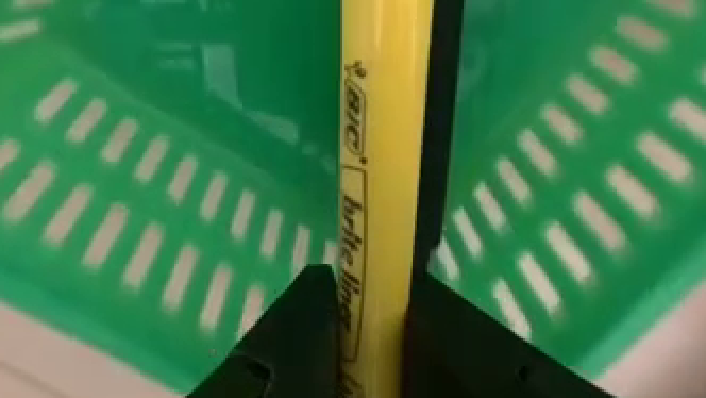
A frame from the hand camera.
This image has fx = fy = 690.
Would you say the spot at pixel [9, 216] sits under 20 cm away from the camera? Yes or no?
yes
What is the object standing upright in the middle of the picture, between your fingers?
It is a yellow BIC Brite Liner highlighter.
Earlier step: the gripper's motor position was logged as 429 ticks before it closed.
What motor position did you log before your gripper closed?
The logged motor position was 429 ticks.
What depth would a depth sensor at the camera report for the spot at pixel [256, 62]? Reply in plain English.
Roughly 13.8 cm.
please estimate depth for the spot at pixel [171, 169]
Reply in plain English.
It's about 13.3 cm away.
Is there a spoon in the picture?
No, there isn't.
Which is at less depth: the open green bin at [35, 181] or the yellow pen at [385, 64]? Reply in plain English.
The yellow pen, it seems.
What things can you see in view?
I can see a yellow BIC highlighter, a green slotted plastic basket, dark gripper fingers and a pale surface.
